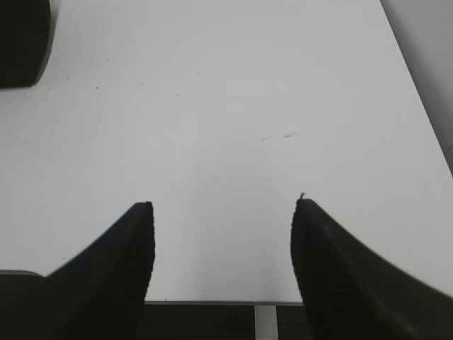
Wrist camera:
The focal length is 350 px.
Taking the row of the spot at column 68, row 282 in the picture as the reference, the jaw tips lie above it.
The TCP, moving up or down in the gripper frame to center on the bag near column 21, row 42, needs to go 2.8 centimetres up.
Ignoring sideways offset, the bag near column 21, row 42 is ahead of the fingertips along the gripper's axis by 31.5 centimetres.
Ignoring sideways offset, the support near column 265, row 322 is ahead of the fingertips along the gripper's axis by 12.1 centimetres.
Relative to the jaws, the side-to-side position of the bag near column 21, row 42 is 22.1 centimetres left.
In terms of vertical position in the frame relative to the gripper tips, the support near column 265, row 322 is further down.
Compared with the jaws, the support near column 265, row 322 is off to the right.
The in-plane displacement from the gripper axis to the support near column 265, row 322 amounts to 3.8 centimetres right and 18.9 centimetres down.
